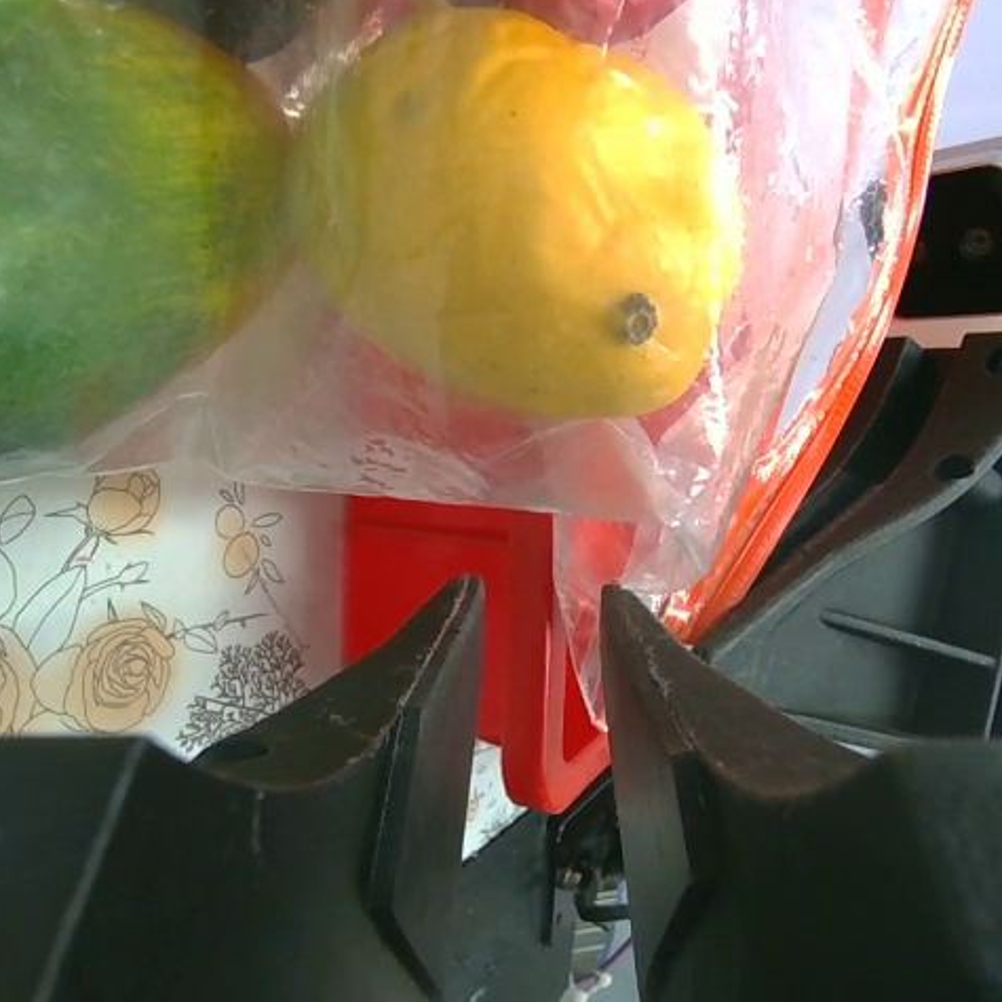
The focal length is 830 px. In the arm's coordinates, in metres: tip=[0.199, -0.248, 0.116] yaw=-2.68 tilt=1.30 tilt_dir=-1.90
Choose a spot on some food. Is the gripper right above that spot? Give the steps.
Food: at (87, 180)
Going straight down, the gripper lands at: (132, 561)
Error right in the picture: about -0.063 m
Error up in the picture: about 0.062 m
Picture right, in the arm's axes = (cos(yaw), sin(yaw)) = (cos(-2.68), sin(-2.68)) = (-0.895, -0.445)
Picture up, in the arm's axes = (-sin(yaw), cos(yaw)) = (0.445, -0.895)
Move = error right * picture right + error up * picture up = -0.063 * (-0.895, -0.445) + 0.062 * (0.445, -0.895) = (0.084, -0.027) m
New position = tip + move = (0.199, -0.248) + (0.084, -0.027) = (0.283, -0.275) m
Distance to move = sqrt(0.084^2 + (-0.027)^2) = 0.088 m
Lined up (within 0.02 m)? 0.088 >= 0.02, so no
